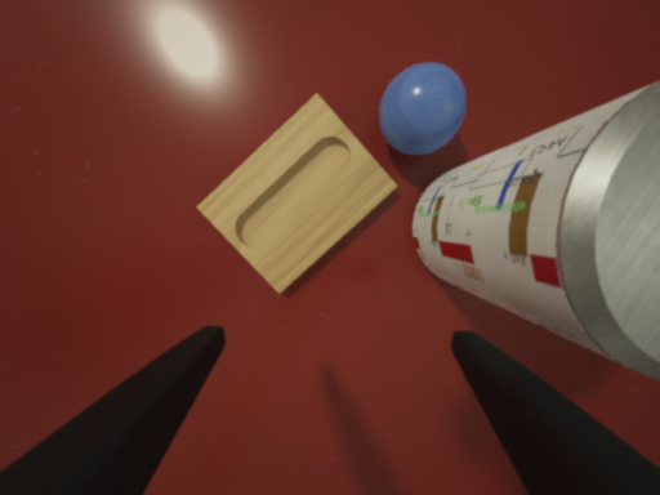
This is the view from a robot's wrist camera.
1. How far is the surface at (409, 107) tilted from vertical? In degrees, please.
54°.
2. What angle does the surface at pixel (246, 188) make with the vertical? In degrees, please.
90°.
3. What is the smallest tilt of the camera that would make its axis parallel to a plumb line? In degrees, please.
5°.
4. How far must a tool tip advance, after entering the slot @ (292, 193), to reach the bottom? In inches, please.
0.2 in.
